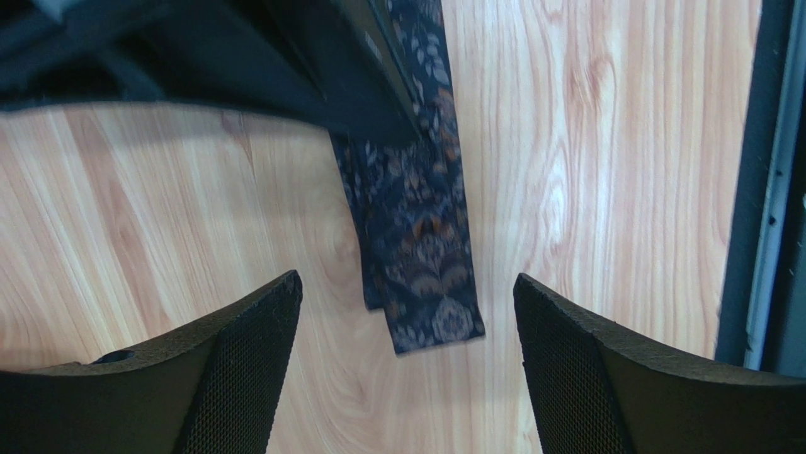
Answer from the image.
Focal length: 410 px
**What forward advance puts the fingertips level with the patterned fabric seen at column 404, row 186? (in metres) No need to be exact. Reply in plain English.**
Measured along the approach axis, the fingertips are short of the patterned fabric seen at column 404, row 186 by 0.04m.

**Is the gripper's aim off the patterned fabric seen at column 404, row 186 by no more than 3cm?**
yes

